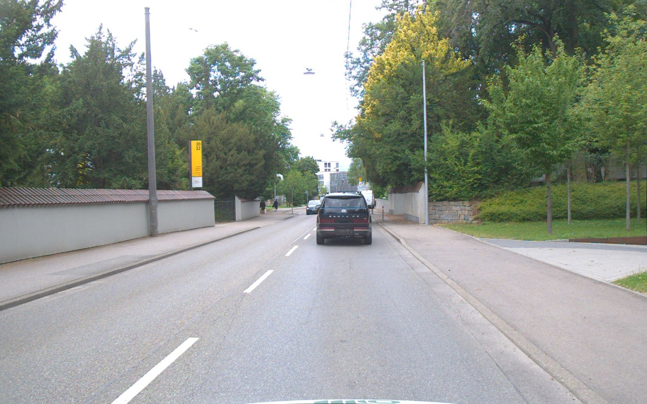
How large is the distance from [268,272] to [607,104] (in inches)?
543

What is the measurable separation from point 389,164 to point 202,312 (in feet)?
78.6

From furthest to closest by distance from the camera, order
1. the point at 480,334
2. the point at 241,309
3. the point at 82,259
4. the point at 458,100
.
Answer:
the point at 458,100 → the point at 82,259 → the point at 241,309 → the point at 480,334

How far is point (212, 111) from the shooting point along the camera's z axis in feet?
154

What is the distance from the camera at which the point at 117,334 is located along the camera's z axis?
248 inches

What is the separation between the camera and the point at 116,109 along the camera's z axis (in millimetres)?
24888

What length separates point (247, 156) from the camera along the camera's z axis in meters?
46.8

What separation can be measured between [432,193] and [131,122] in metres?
15.2

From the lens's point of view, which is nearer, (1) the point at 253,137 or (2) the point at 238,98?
(1) the point at 253,137

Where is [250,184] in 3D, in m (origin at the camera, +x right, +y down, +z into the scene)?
(-6.32, -1.07, 43.81)

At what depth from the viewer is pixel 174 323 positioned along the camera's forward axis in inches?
268

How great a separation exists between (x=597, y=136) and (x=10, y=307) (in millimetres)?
18610

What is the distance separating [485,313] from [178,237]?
62.9 ft

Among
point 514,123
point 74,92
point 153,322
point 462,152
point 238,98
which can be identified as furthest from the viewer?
point 238,98

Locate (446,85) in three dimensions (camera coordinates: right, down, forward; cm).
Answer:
(656, -604, 3030)

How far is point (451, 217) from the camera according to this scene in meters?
28.0

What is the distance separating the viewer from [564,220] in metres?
25.7

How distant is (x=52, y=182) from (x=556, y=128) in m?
21.2

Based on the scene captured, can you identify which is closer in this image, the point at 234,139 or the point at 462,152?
the point at 462,152

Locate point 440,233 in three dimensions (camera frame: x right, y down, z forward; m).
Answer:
(4.74, 1.41, 23.06)

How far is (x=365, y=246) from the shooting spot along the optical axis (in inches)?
741

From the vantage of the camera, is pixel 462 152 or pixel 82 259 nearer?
pixel 82 259

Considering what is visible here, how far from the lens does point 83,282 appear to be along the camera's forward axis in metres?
10.8
